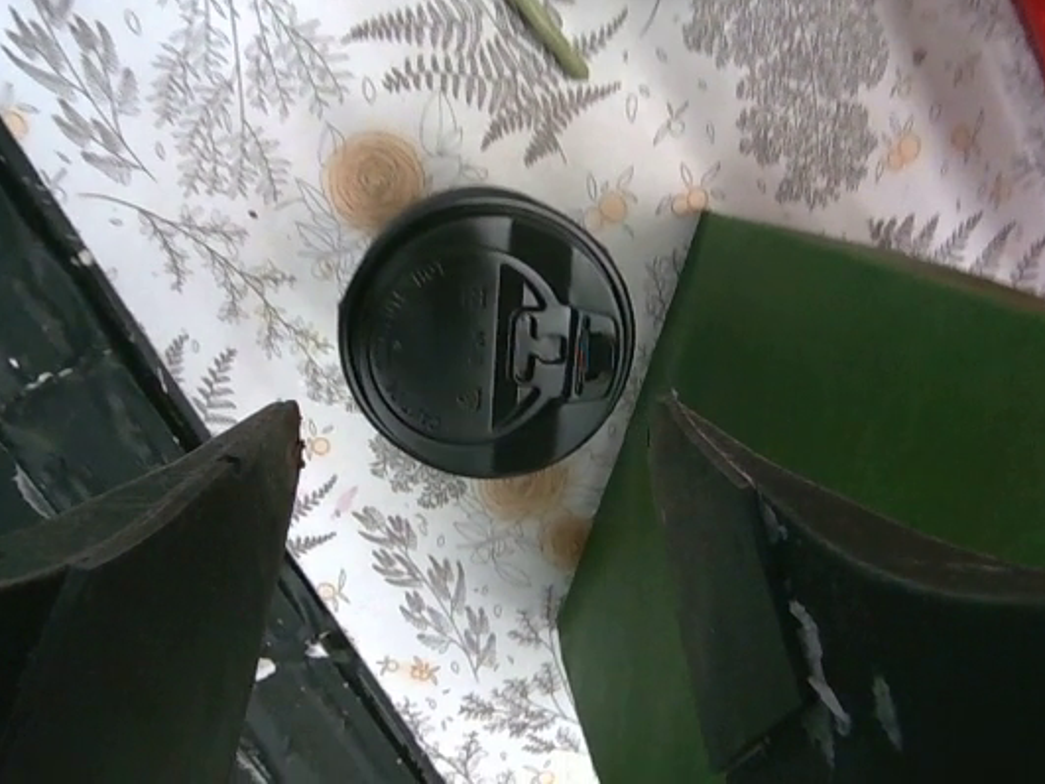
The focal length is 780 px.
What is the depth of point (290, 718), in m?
0.376
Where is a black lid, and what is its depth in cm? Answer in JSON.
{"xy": [487, 316], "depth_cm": 22.3}
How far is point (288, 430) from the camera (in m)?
0.139
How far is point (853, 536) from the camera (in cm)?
8.3
